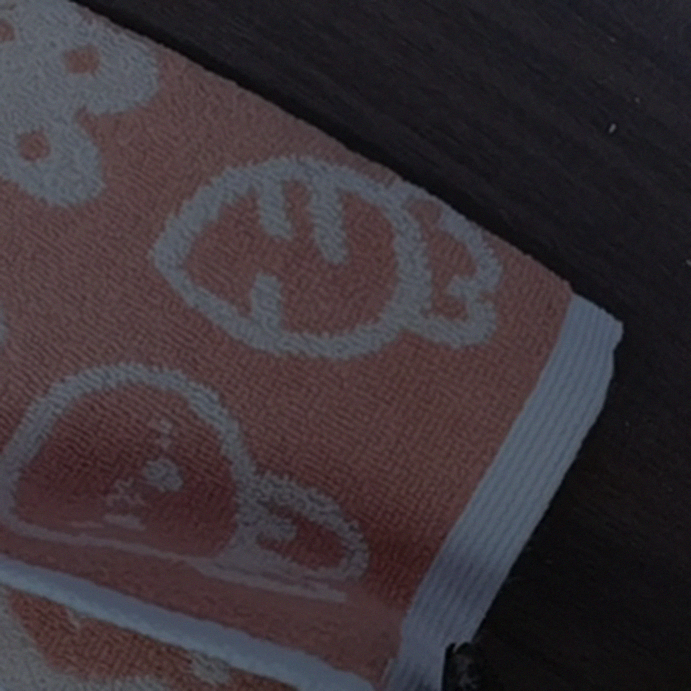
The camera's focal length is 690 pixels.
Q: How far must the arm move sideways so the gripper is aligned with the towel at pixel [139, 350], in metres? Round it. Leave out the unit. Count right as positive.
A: -0.05
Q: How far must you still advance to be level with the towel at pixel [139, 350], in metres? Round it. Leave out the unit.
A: 0.04
